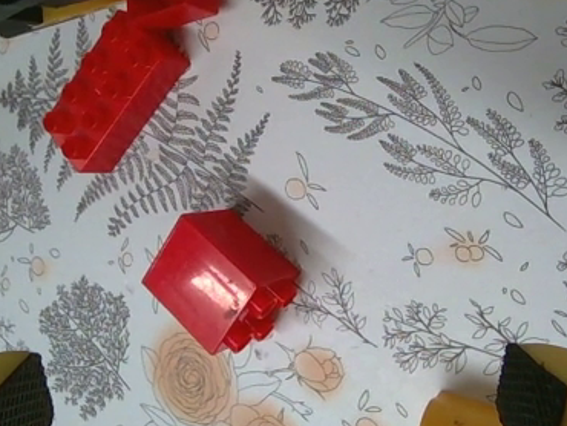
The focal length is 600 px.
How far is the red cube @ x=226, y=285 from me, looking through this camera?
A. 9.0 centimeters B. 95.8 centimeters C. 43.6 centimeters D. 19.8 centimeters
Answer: D. 19.8 centimeters
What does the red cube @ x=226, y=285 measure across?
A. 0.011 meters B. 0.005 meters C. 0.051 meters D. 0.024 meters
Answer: C. 0.051 meters
